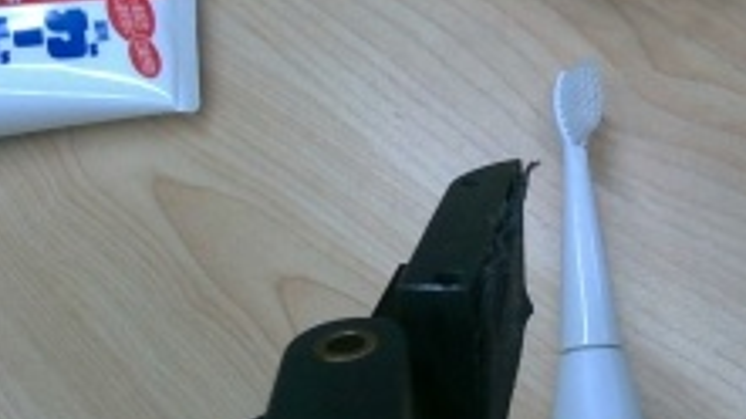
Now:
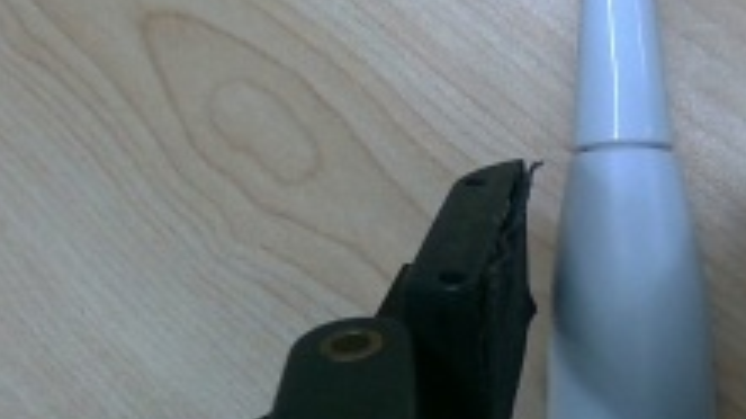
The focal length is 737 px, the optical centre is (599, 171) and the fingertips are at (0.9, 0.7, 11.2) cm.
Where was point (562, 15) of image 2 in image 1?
[548, 267]
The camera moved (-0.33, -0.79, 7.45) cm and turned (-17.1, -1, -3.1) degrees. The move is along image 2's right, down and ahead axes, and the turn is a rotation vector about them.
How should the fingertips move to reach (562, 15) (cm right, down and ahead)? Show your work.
Match in image 1: (548, 267)
Lens distortion: small
Corrected for the turn = (548, 267) rotated by (17.1, 1, 3.1) degrees = (562, 43)
Parallax in y = 43 − 15 = 28 px
Pixels from centre = 43 − 171 = -128 px
Depth = (focal length × move down − pixels from centre × move ahead) ÷ parallax = (737 × (-0.79) − (-128) × 7.45) ÷ 28 = (-582.23 − (-953.6)) ÷ 28 = 371.37 ÷ 28 = 13.3 cm
Right of the camera = (x − centre x) × depth ÷ focal length = (562 − 599) × 13.3 ÷ 737 = -0.7 cm
Down from the camera = (y − centre y) × depth ÷ focal length = (15 − 171) × 13.3 ÷ 737 = -2.8 cm
From the fingertips = (right, down, depth) − fingertips = (-0.7, -2.8, 13.3) − (0.9, 0.7, 11.2) = (-1.6, -3.5, 2.1) cm
Between the fingers? no
